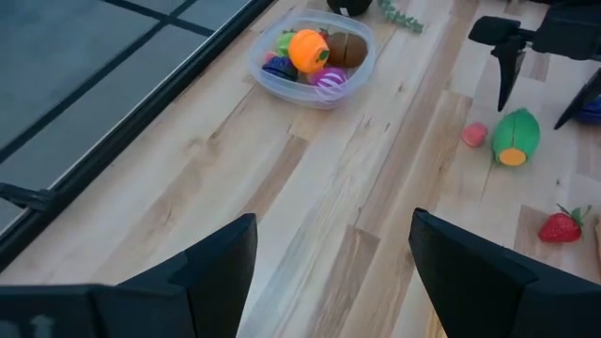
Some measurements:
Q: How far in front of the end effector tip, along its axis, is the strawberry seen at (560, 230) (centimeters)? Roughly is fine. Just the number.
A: 18
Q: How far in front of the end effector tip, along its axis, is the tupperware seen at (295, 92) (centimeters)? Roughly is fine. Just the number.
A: 32
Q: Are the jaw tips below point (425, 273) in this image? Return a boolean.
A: False
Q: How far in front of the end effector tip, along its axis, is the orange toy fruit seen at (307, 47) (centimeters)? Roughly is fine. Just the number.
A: 34
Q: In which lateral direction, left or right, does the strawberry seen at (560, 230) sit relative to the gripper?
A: right
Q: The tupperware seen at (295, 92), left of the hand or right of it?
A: left
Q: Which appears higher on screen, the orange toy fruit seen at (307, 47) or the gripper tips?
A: The orange toy fruit seen at (307, 47)
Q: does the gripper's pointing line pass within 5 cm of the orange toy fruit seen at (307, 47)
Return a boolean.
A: False
